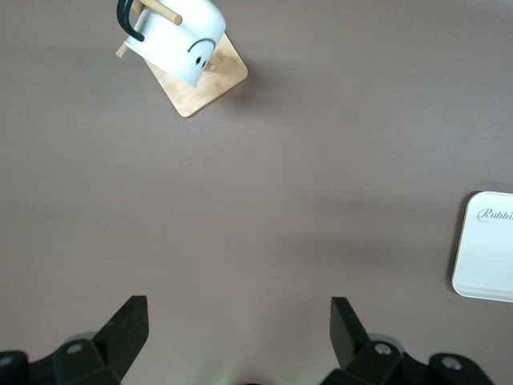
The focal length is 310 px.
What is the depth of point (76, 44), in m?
0.624
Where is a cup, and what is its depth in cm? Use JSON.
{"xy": [175, 36], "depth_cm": 31.9}
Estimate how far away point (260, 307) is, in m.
0.677
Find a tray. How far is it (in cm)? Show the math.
Position in the image: (487, 257)
Endpoints: (481, 192), (481, 298)
Size in the image = 298 - 192 = 106 px
True size ~ 22.2 cm
Depth = focal length * true size / size in the image = 310 * 22.2 / 106 = 64.9 cm
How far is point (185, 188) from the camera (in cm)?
65.1
